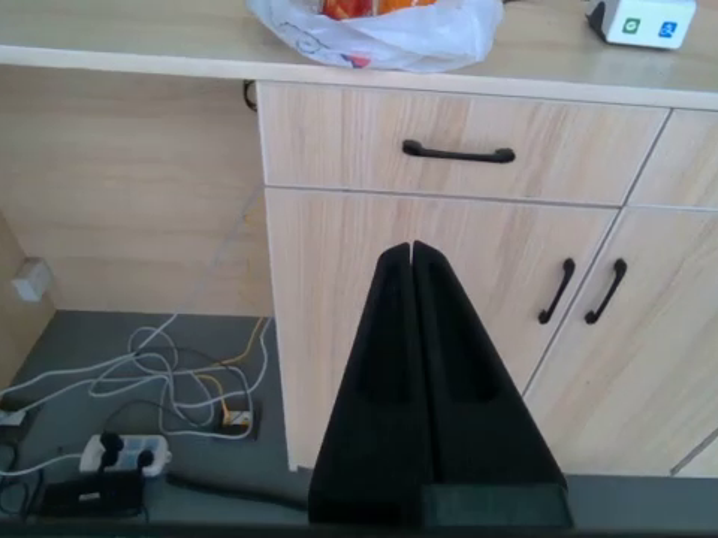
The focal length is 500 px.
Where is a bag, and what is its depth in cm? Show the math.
Position in the image: (428, 38)
Endpoints: (278, 35), (492, 35)
Span in the image = 492 - 278 = 214 px
True span: about 20.3 cm
Depth = focal length * true span / span in the image = 500 * 20.3 / 214 = 47.4 cm
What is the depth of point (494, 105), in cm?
52.9
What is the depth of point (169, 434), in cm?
117.9
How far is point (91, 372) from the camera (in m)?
1.26
